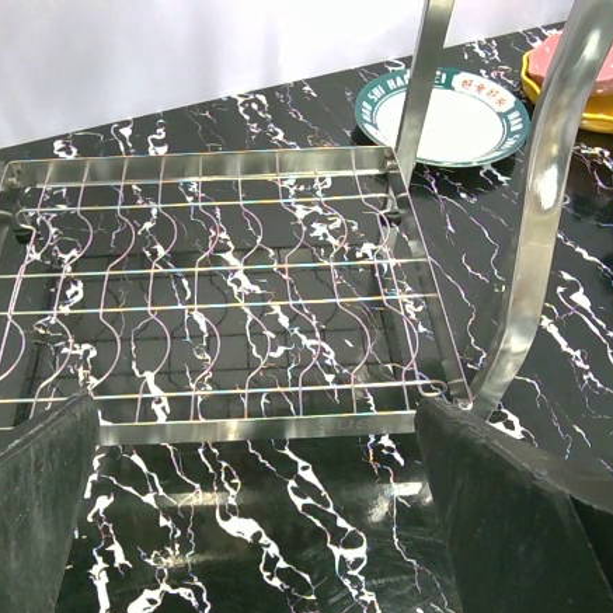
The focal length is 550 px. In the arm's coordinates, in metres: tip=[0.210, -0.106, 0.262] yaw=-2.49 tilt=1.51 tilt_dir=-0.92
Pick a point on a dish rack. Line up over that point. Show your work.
Dish rack: pixel (230, 295)
Spot straight below the gripper: (273, 606)
Gap right in the picture ~ -0.039 m
Gap up in the picture ~ 0.265 m
Picture right, in the arm's axes = (cos(yaw), sin(yaw)) = (cos(-2.49), sin(-2.49)) = (-0.795, -0.606)
Picture up, in the arm's axes = (-sin(yaw), cos(yaw)) = (0.606, -0.795)
Move = gap right * picture right + gap up * picture up = -0.039 * (-0.795, -0.606) + 0.265 * (0.606, -0.795) = (0.192, -0.187) m
Target = tip + move = (0.210, -0.106) + (0.192, -0.187) = (0.402, -0.293) m
Distance to move = sqrt(0.192**2 + (-0.187)**2) = 0.268 m
Lined up to begin with (within 0.02 m)? 0.268 >= 0.02, so no
